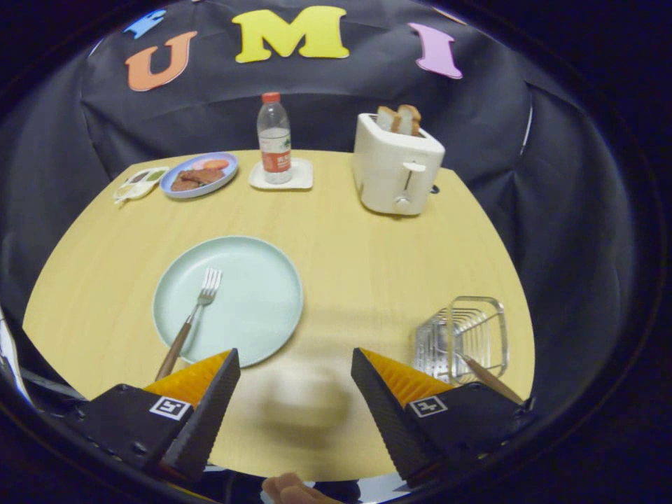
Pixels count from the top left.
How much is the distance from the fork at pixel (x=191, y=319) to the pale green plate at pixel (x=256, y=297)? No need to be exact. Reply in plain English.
Around 0.09m.

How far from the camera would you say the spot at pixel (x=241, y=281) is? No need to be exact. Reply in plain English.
0.29m, roughly.

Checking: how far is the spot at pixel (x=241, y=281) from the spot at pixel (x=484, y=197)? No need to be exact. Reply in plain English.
It's about 1.00m.

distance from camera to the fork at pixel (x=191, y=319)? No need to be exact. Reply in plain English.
I'd estimate 0.22m.

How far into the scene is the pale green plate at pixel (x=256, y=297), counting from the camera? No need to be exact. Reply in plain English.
It's about 0.28m away.

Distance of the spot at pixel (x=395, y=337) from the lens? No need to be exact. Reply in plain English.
Somewhere near 0.27m.

